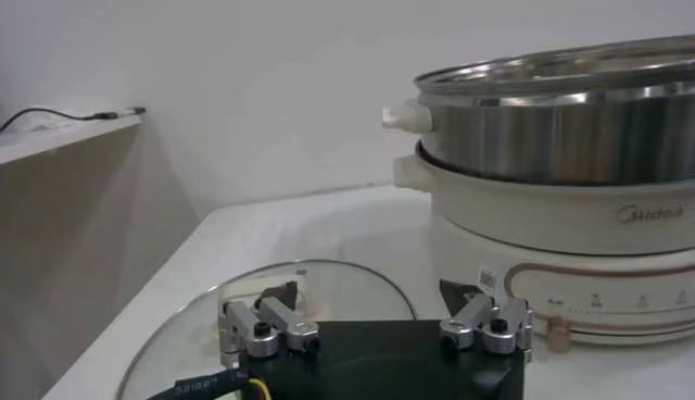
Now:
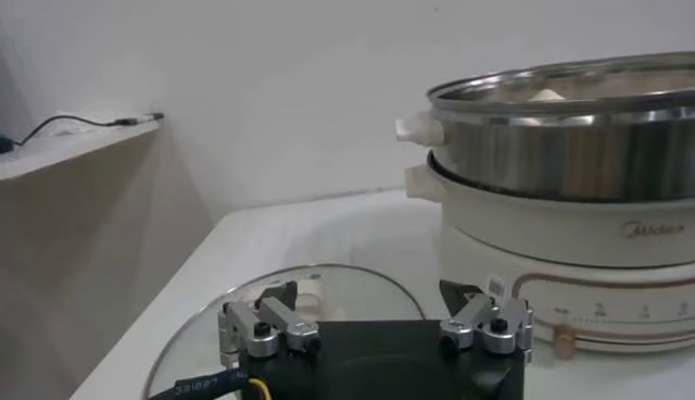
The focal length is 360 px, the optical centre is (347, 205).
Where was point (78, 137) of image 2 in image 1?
[54, 131]
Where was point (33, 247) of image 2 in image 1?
[10, 248]
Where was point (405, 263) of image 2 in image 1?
[395, 258]
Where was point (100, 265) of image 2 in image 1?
[82, 266]
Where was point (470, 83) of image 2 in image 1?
[459, 71]
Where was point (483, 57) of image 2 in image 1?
[473, 48]
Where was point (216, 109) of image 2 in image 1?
[200, 103]
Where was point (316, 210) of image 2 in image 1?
[304, 206]
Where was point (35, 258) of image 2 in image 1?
[13, 259]
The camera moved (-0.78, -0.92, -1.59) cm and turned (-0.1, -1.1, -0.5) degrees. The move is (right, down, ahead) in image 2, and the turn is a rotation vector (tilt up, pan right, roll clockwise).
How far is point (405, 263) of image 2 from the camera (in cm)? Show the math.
In image 1: (395, 258)
Lens distortion: small
Corrected for the turn = (395, 258) rotated by (0.1, 1.1, 0.5) degrees = (402, 258)
Parallax in y = 258 - 263 = -5 px, too small to triangulate
Depth ≈ 48.1 cm
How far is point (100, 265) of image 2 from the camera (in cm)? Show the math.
In image 1: (82, 266)
Lens distortion: small
Corrected for the turn = (82, 266) rotated by (0.1, 1.1, 0.5) degrees = (92, 262)
Parallax in x = 92 - 100 = -8 px, too small to triangulate
Depth ≈ 82.4 cm
